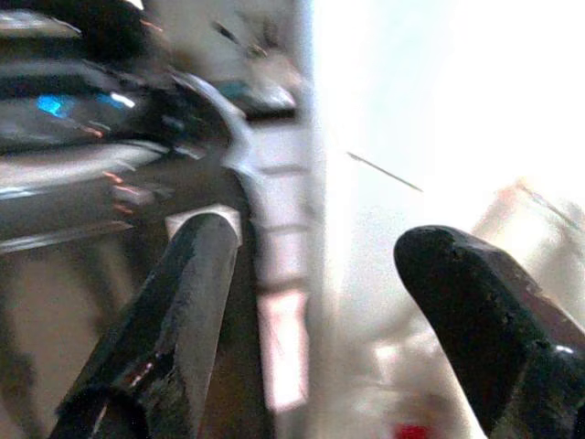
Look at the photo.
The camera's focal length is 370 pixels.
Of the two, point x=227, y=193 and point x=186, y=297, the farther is point x=227, y=193.
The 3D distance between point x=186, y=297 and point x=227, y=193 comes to 34.3 cm.
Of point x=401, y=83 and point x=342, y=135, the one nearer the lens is point x=401, y=83.
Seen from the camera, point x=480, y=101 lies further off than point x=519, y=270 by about 16.9 cm.
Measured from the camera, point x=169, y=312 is 6.2 cm away.
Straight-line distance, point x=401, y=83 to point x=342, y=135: 8.1 cm.
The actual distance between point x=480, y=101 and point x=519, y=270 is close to 20.4 cm.
